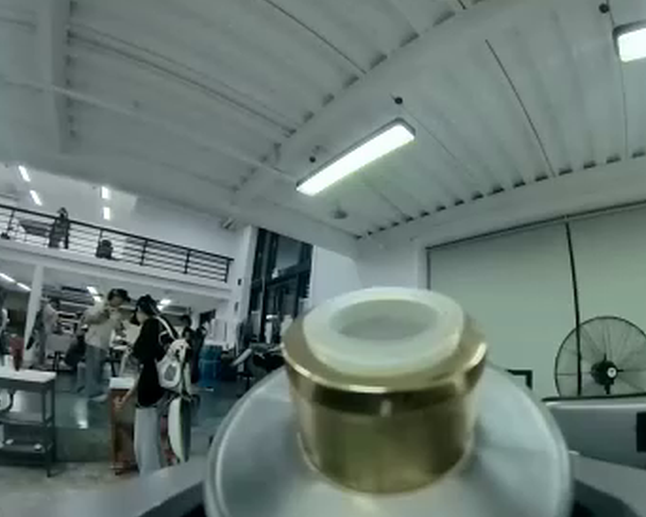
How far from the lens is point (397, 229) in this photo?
3802 millimetres

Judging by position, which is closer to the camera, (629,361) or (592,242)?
(629,361)

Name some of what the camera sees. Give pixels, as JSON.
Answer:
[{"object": "container", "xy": [380, 442]}]

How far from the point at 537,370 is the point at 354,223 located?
2.859 m

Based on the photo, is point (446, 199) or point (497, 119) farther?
point (446, 199)

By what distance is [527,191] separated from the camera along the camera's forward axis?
2489mm

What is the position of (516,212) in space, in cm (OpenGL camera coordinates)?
(195.6, 54.7, -255.0)

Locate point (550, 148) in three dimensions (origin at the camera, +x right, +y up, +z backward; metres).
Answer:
(1.876, 1.040, -1.955)

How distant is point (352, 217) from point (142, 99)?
258.7cm

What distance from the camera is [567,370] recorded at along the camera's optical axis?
1.493 metres

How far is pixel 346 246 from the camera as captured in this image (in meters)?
4.285

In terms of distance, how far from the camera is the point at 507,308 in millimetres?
2580

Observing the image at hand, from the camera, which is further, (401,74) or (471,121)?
(471,121)

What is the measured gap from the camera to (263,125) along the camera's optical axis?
2.305 meters

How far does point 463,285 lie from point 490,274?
34.8 centimetres

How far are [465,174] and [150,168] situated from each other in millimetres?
3117

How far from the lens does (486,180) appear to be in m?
2.589

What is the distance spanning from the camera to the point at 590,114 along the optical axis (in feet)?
4.921
